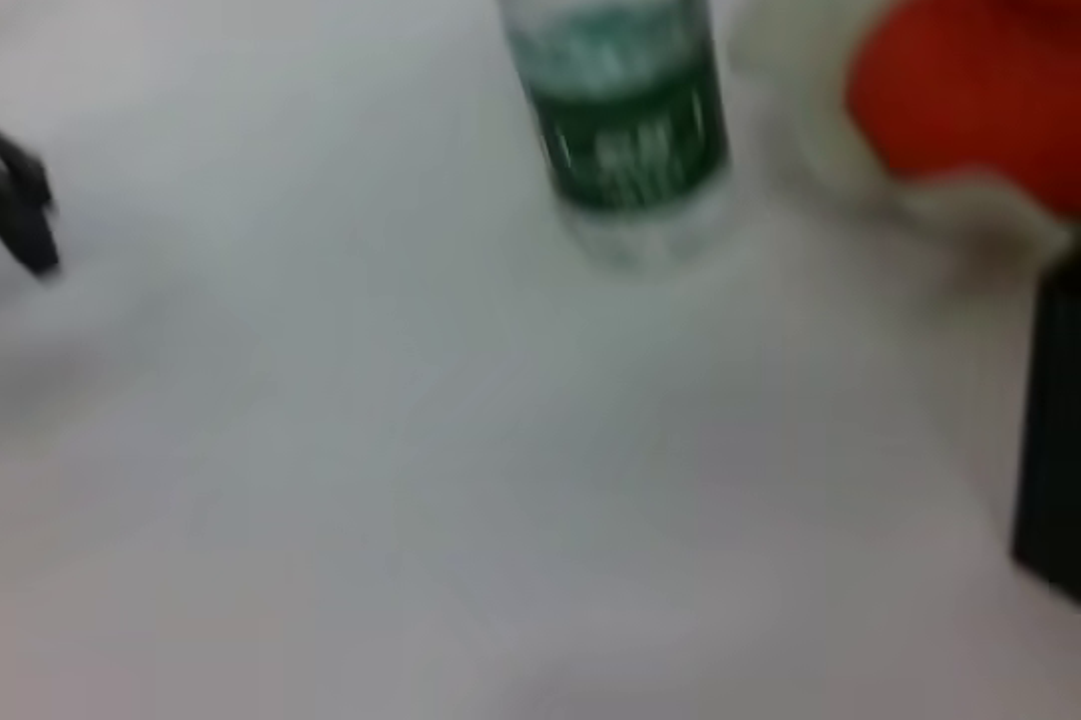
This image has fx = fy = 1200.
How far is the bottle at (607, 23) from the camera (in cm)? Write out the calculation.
Real size ≈ 5.7 cm
Edge pixels: (508, 37), (709, 10)
Size in the image = √((709 - 508)² + (37 - 10)²) = 203 px
Depth = focal length · real size / size in the image = 1200 · 5.7 / 203 = 33.7 cm
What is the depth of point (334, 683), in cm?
32.9
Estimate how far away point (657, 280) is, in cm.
40.1
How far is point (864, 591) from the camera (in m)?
0.307
